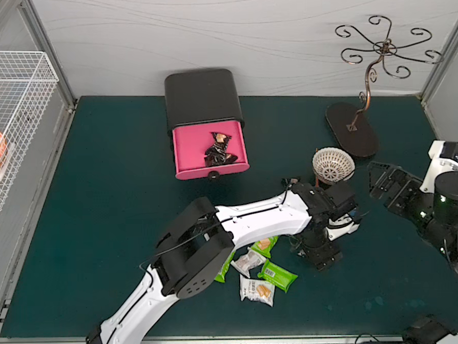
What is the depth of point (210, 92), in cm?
105.0
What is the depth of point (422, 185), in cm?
60.1
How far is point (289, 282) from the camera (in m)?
0.85
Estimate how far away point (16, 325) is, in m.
0.81
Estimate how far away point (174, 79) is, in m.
1.07
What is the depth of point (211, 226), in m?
0.57
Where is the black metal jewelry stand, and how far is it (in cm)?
(359, 141), 111.0 cm
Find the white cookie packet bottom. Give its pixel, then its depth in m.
(256, 290), 0.827 m
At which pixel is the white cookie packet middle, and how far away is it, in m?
(251, 260), 0.875 m
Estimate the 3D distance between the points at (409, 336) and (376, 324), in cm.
12.9
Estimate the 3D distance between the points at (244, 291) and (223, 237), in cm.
36.8
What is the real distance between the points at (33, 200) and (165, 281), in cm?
67.1
